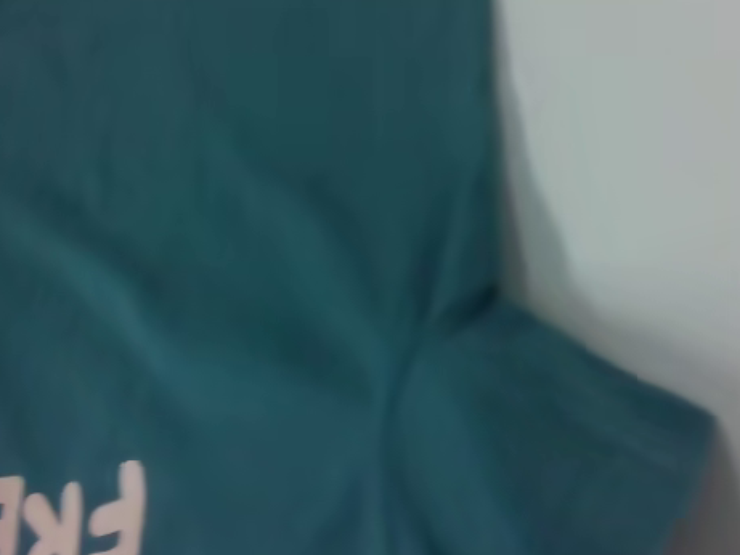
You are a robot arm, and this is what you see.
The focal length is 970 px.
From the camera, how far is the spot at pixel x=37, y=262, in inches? 19.9 in from the camera.
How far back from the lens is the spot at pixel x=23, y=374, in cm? About 47.9 cm.
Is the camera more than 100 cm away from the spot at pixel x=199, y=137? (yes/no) No
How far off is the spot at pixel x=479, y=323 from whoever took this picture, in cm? The spot at pixel x=479, y=323 sits about 34.9 cm away.
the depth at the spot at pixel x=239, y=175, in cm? That's 44.7 cm.
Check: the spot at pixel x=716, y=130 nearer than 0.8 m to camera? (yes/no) Yes
